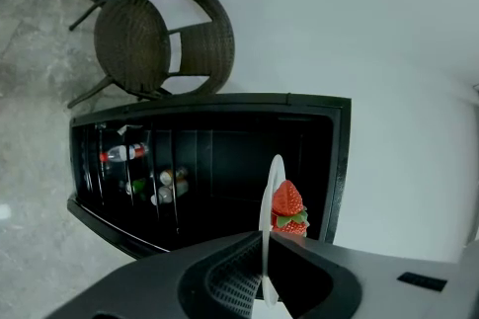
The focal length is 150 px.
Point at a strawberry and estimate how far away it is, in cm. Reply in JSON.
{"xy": [286, 199], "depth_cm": 13.4}
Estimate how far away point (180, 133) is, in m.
0.587
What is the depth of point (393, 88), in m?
0.677
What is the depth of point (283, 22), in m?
0.686
